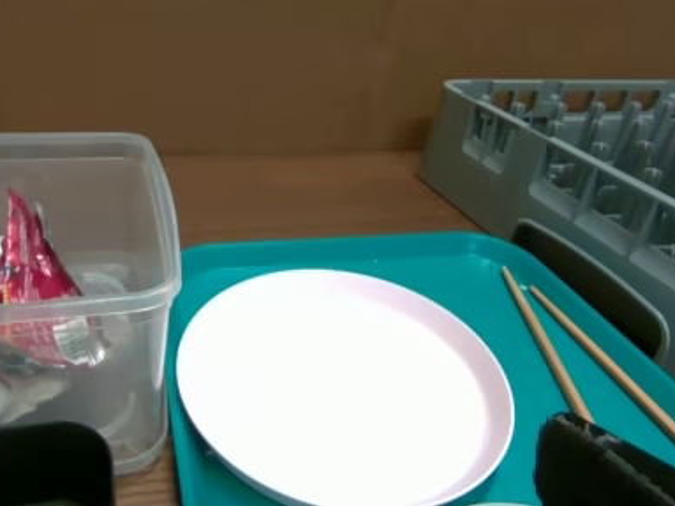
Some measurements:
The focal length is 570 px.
the chopstick at pixel 670,425 offset left or right of the gripper (cm): right by 23.3
fingertip approach distance the chopstick at pixel 670,425 (cm): 17.4
